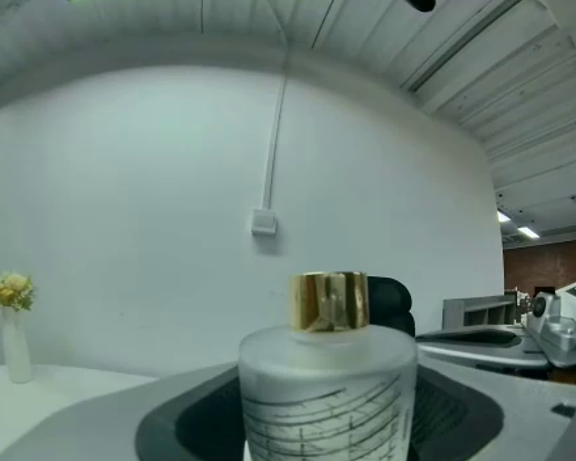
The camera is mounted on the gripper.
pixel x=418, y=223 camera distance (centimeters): 91
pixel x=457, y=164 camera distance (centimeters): 113
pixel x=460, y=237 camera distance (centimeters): 97
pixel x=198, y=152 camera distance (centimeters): 76
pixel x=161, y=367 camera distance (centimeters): 56
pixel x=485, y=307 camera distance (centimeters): 77
